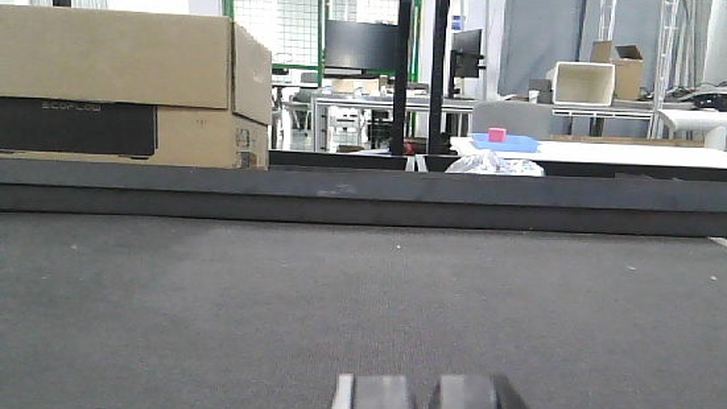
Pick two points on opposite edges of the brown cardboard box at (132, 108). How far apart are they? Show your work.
True size ≈ 21.6 cm
Endpoints: (130, 160), (137, 13)
Size in the image = √((137 - 130)² + (160 - 13)²) = 147 px
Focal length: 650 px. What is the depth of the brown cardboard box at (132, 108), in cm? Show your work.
Distance = focal length · true size / size in the image = 650 · 21.6 / 147 = 95.5 cm
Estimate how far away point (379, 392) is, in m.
0.104
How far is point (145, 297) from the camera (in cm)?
65.3
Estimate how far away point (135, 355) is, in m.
0.528
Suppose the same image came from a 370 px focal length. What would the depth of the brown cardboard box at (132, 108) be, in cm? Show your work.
Distance = focal length · true size / size in the image = 370 · 21.6 / 147 = 54.4 cm
